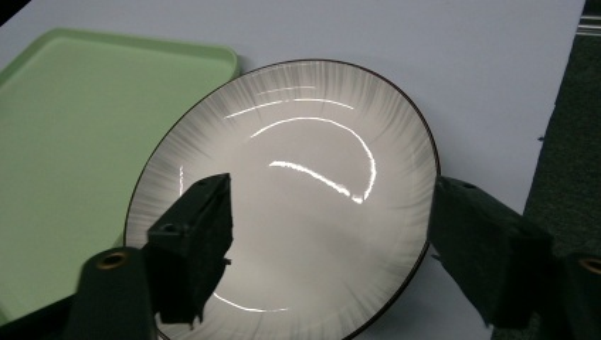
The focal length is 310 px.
how far the point at column 581, row 179 from the plate at column 298, row 186
(in cm) Return JSON.
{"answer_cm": 87.7}
